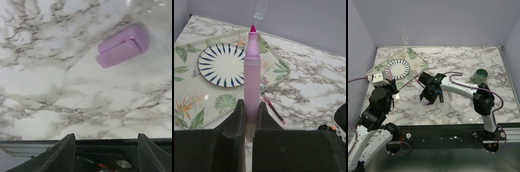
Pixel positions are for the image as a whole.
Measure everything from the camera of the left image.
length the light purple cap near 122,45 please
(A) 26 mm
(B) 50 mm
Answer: (B)
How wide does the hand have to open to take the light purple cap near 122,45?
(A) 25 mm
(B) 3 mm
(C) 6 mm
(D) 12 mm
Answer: (A)
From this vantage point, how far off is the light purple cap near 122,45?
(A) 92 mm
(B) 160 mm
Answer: (B)
